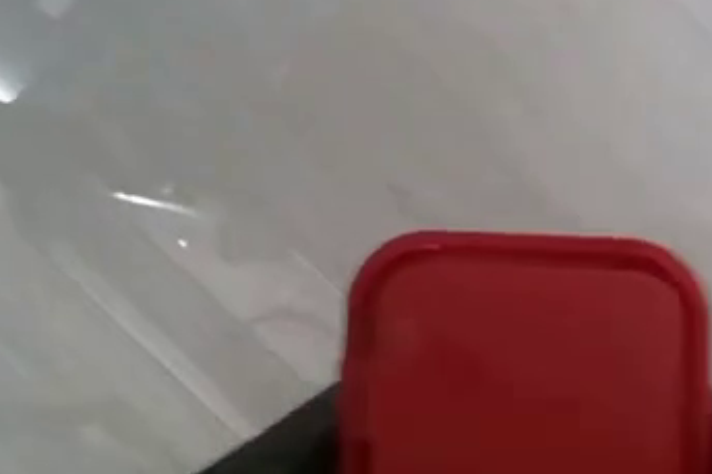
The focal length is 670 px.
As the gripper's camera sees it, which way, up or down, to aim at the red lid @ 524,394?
Up.

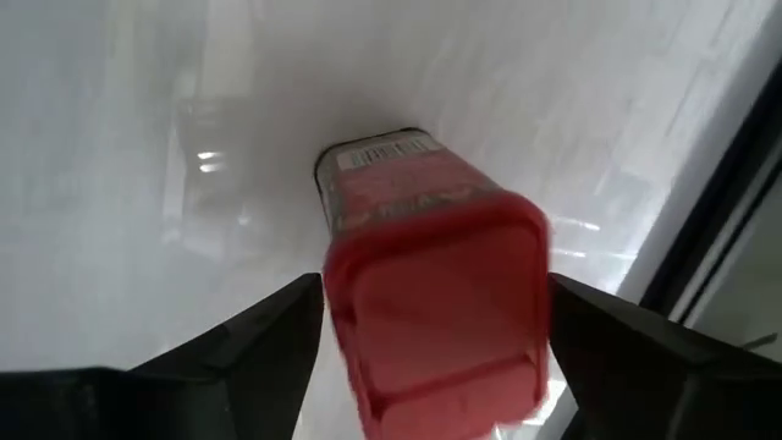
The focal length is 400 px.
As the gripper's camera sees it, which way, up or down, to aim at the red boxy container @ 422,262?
Up.

